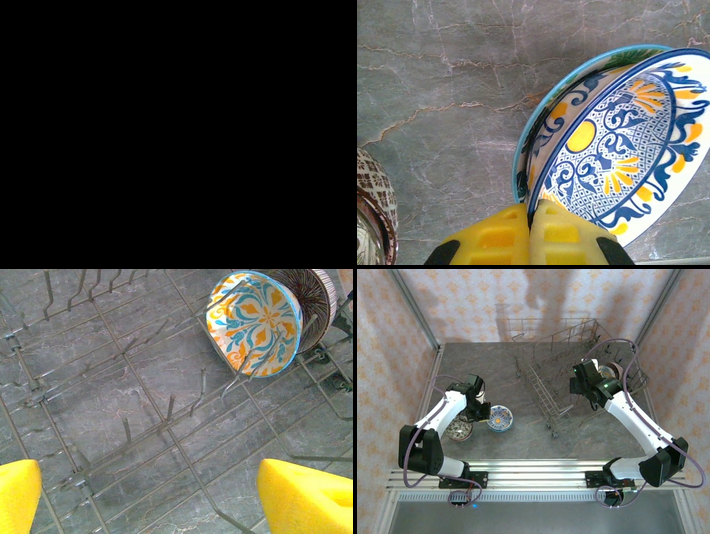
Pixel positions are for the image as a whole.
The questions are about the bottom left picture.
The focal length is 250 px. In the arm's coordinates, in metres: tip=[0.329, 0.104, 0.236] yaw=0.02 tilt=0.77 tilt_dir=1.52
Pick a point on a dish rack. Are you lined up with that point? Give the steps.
Dish rack: pixel (169, 408)
Spot straight below the gripper: (136, 462)
Gap right in the picture ≈ 0.042 m
Gap up in the picture ≈ 0.066 m
Picture right, in the arm's axes = (cos(yaw), sin(yaw)) = (cos(0.02), sin(0.02)) = (1.000, 0.020)
Picture up, in the arm's axes = (-sin(yaw), cos(yaw)) = (-0.020, 1.000)
Move = gap right × picture right + gap up × picture up = 0.042 × (1.000, 0.020) + 0.066 × (-0.020, 1.000) = (0.041, 0.067) m
New position = tip + move = (0.329, 0.104) + (0.041, 0.067) = (0.370, 0.171) m
Length of the move = √(0.041² + 0.067²) = 0.079 m
Lined up (within 0.02 m)? 0.079 ≥ 0.02, so no
